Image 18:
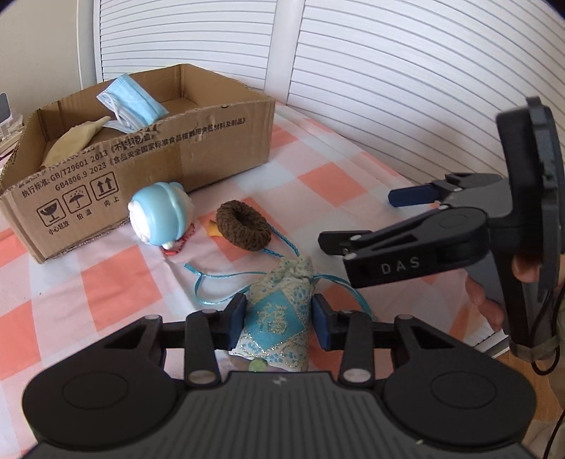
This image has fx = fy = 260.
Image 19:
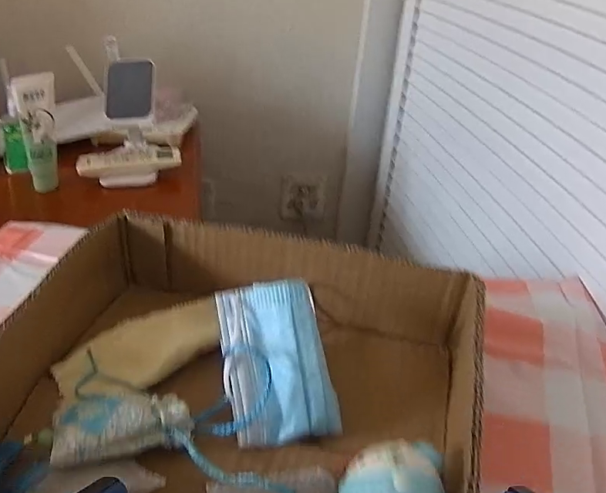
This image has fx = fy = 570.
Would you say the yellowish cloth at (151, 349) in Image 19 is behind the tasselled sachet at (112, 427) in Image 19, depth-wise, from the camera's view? Yes.
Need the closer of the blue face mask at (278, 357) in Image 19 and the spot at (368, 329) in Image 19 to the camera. blue face mask at (278, 357) in Image 19
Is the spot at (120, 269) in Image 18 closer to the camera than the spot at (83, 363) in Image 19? Yes.
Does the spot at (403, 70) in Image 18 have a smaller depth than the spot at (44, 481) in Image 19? No.
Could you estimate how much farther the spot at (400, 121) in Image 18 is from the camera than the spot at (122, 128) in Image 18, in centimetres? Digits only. 11.6
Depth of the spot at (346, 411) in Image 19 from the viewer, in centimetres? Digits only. 32.8
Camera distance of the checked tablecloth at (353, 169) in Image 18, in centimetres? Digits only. 29.1
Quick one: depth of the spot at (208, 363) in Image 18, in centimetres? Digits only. 6.6
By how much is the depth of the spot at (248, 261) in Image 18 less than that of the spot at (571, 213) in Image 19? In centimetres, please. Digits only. 31.7
